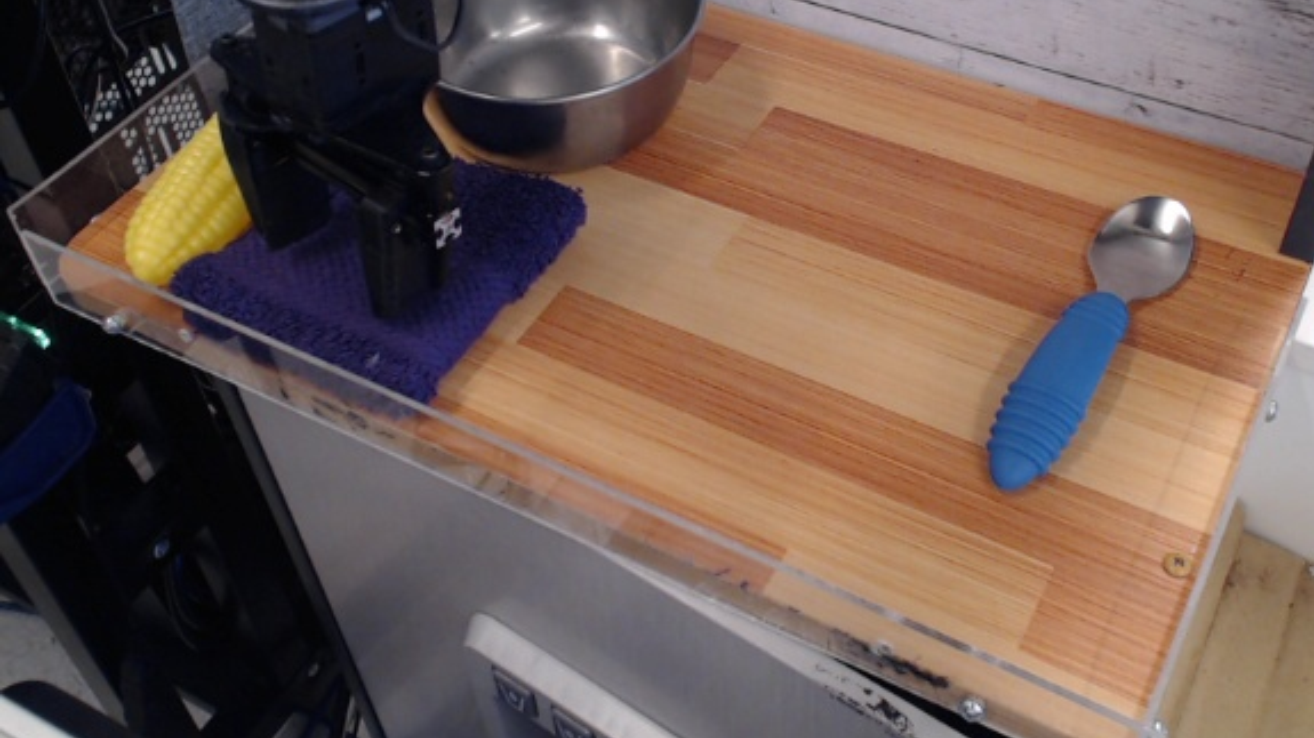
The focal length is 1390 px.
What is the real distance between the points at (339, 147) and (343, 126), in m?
0.02
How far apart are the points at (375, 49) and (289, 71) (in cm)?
2.6
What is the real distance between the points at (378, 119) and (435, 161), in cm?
2.8
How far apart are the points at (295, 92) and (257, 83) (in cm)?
2.6
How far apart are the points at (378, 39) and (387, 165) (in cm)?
4.0
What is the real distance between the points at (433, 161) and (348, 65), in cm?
3.9
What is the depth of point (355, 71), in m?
0.41
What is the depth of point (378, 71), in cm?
41.6
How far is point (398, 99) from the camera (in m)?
0.42
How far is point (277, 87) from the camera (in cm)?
41.5
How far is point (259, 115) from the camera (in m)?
0.45
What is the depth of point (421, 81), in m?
0.43
